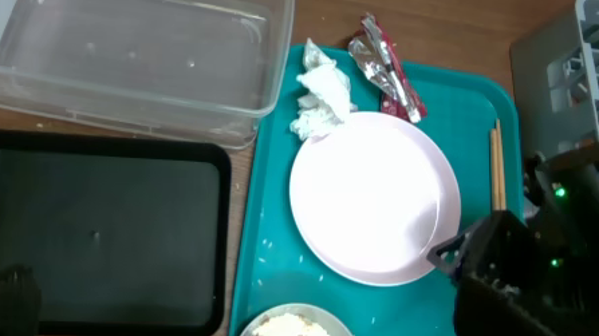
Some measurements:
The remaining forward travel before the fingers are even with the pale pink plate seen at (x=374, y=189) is 0.335 meters.
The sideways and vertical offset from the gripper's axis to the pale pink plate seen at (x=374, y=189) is 0.138 meters right and 0.193 meters down.
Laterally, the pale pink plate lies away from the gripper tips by 0.138 meters right.
